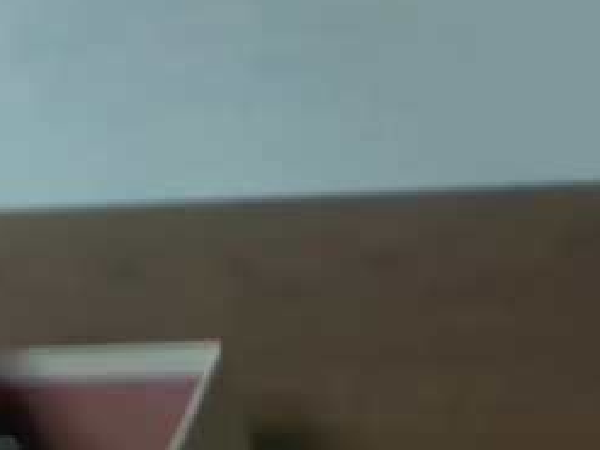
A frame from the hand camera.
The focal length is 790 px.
[INFO] sensor-to-spot at pixel column 285, row 383 distance: 0.44 meters.
[INFO] the spot at pixel column 460, row 156 vs the spot at pixel column 1, row 169 closest: The spot at pixel column 460, row 156.
[INFO] dist the spot at pixel column 1, row 169 to the spot at pixel column 348, row 431: 0.46 meters.
[INFO] sensor-to-spot at pixel column 567, row 66 distance: 0.54 meters.
